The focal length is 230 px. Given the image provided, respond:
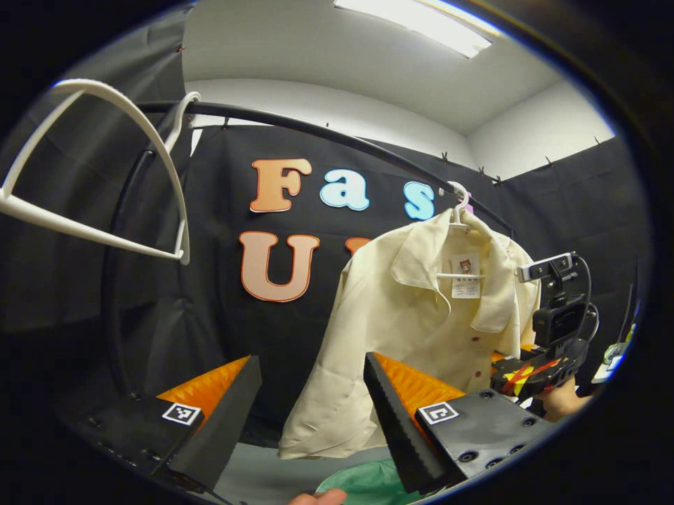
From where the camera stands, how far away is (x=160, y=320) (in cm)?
65.3

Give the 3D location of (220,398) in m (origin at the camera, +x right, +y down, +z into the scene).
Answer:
(-0.054, 0.081, 0.076)

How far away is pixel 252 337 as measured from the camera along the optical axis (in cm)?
82.4

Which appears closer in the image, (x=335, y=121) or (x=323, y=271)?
(x=323, y=271)

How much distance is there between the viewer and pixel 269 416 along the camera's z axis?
2.415 feet

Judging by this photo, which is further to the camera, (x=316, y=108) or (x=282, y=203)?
(x=316, y=108)

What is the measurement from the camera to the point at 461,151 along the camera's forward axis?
5.994 feet

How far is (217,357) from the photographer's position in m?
0.772

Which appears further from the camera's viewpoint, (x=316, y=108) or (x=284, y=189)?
(x=316, y=108)

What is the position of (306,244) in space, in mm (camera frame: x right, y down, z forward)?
(-126, -38, 921)

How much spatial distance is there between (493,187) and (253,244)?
154.4cm

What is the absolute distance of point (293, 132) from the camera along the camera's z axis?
3.397ft

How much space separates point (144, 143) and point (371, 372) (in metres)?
0.869

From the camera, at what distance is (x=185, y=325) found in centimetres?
76.6

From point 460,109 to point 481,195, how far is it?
1.287 m

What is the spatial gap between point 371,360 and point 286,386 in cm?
88.1

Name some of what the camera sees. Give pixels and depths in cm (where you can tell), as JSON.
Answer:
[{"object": "empty white hanger", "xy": [95, 160]}, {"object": "black rail", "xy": [320, 134], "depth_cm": 23.3}, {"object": "green hamper", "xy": [369, 483]}, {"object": "cream shirt", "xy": [418, 315]}]

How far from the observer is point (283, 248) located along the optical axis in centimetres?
91.8
